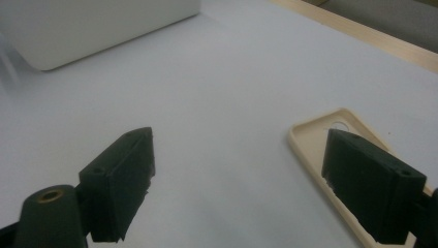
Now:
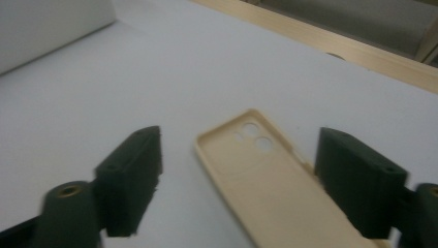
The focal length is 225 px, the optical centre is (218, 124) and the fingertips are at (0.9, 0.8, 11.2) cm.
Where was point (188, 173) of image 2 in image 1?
[282, 160]
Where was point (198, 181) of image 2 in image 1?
[292, 169]
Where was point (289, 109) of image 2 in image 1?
[378, 113]
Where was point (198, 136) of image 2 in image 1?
[293, 127]
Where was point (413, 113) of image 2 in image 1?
out of view
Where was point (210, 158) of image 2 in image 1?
[303, 149]
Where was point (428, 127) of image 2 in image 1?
out of view
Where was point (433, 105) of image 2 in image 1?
out of view
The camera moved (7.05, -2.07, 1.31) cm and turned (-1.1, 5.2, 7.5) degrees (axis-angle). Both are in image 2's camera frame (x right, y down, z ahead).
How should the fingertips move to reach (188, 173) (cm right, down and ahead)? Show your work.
Same point in image 1: (282, 160)
Lens distortion: small
Without the rotation = (282, 160) rotated by (1.1, -5.2, -7.5) degrees = (264, 148)
Disparity in x = 264 - 188 = 76 px
Pixels from centre = 264 - 218 = 46 px
Depth = (focal length * move right - pixels from centre * move ahead) / disparity = (225 * 7.05 - 46 * 1.31) / 76 = (1586.25 - 60.26) / 76 = 1525.99 / 76 = 20.1 cm
Right of the camera = (x - centre x) * depth / focal length = (188 - 218) * 20.1 / 225 = -2.7 cm
Down from the camera = (y - centre y) * depth / focal length = (173 - 124) * 20.1 / 225 = 4.4 cm
Offset = (right, down, depth) - fingertips = (-2.7, 4.4, 20.1) - (0.9, 0.8, 11.2) = (-3.6, 3.6, 8.9) cm
If I closed now, would that point be between the fingertips? no
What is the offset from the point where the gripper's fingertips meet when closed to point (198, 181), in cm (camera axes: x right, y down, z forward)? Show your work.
Same point in image 1: (292, 169)
Lens distortion: small
Without the rotation = (292, 169) rotated by (1.1, -5.2, -7.5) degrees = (275, 155)
Disparity in x = 275 - 198 = 77 px
Pixels from centre = 275 - 218 = 57 px
Depth = (focal length * move right - pixels from centre * move ahead) / disparity = (225 * 7.05 - 57 * 1.31) / 77 = (1586.25 - 74.67) / 77 = 1511.58 / 77 = 19.6 cm
Right of the camera = (x - centre x) * depth / focal length = (198 - 218) * 19.6 / 225 = -1.7 cm
Down from the camera = (y - centre y) * depth / focal length = (181 - 124) * 19.6 / 225 = 5.0 cm
Offset = (right, down, depth) - fingertips = (-1.7, 5.0, 19.6) - (0.9, 0.8, 11.2) = (-2.6, 4.2, 8.4) cm
If I closed now, would that point be between the fingertips? no
